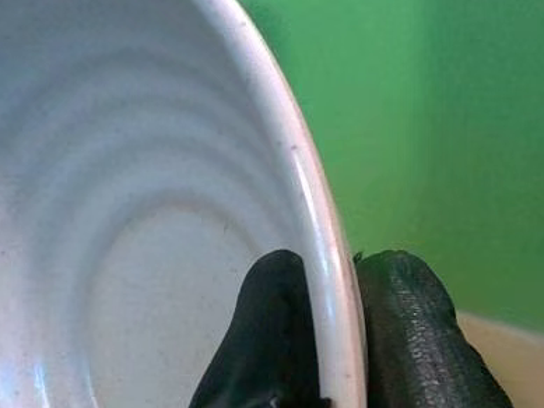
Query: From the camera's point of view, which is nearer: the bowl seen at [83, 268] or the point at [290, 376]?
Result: the point at [290, 376]
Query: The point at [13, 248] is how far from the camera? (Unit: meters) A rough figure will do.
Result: 0.15 m
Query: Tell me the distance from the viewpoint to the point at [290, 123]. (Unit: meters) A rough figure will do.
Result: 0.07 m
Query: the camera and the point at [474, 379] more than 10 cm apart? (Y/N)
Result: N
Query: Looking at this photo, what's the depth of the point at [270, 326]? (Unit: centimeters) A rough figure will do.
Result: 7 cm
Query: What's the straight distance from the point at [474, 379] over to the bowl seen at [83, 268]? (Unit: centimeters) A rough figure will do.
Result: 11 cm
